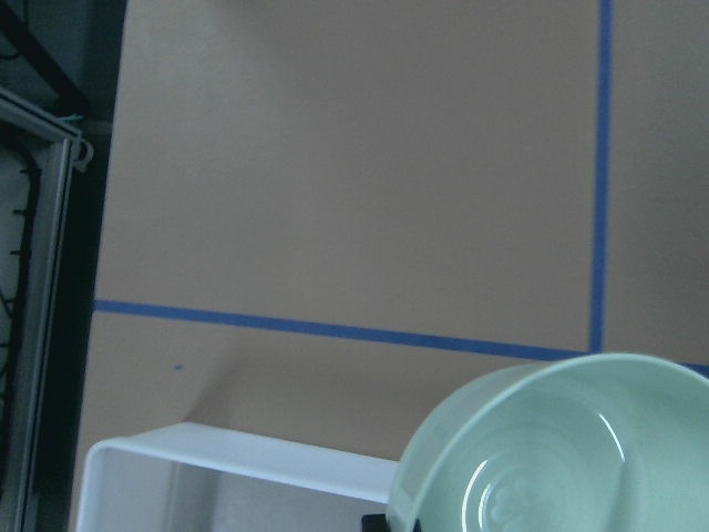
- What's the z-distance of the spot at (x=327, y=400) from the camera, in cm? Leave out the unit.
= 40.0
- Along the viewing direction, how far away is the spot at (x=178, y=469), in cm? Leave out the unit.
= 40.6
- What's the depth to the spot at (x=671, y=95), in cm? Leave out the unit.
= 39.3
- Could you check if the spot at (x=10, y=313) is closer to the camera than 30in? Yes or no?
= no
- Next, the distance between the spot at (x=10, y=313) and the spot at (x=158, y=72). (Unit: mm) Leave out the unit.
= 1040
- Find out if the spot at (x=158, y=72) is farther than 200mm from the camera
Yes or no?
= yes
